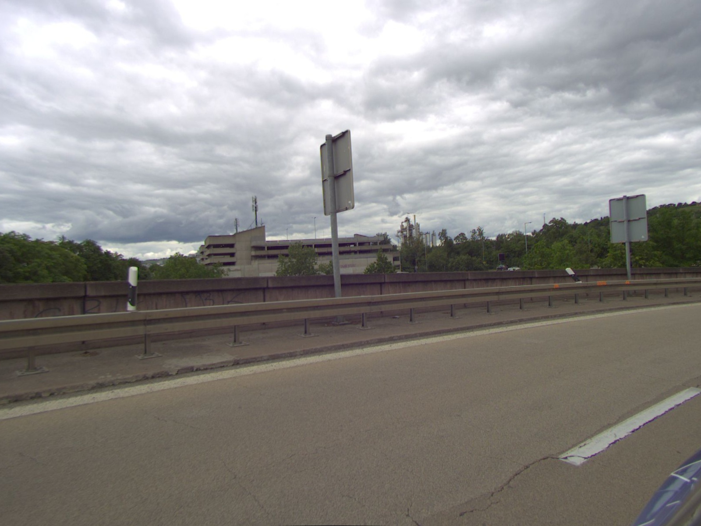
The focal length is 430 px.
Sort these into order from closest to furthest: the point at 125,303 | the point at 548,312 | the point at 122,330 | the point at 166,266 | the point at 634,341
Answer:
the point at 122,330 → the point at 125,303 → the point at 634,341 → the point at 548,312 → the point at 166,266

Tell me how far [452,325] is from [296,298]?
3.53 m

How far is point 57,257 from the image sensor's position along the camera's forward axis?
63.8 metres

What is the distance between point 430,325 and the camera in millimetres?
8724

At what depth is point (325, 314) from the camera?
7522mm

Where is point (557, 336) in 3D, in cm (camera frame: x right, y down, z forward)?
(376, 129, 807)

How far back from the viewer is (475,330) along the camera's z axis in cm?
857

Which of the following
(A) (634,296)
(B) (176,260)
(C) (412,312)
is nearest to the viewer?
(C) (412,312)

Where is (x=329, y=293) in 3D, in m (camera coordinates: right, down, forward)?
(-0.44, 0.62, 9.15)

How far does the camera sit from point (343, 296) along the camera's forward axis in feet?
30.8

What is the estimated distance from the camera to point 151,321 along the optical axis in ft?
18.7

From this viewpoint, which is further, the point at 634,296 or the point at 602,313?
the point at 634,296

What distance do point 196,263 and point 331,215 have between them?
37575mm

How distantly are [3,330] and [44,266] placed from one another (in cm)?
5763

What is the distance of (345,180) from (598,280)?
8748 millimetres

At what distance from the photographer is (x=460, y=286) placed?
1167cm

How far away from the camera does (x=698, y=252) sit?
167 feet

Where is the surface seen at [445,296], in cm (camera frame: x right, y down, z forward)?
(204, 69, 949)

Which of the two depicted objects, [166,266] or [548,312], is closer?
[548,312]

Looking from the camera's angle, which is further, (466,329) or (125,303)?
(466,329)

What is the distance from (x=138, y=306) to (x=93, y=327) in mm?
1543

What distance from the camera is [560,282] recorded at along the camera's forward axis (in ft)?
39.4

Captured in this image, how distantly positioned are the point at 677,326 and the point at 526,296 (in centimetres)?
311
